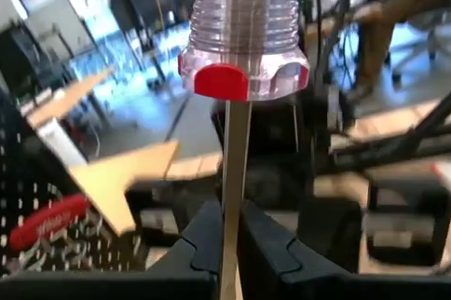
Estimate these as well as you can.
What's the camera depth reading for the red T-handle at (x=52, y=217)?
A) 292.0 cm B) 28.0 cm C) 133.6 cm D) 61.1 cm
B) 28.0 cm
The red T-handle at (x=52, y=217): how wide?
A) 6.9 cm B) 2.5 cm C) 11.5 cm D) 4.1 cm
B) 2.5 cm
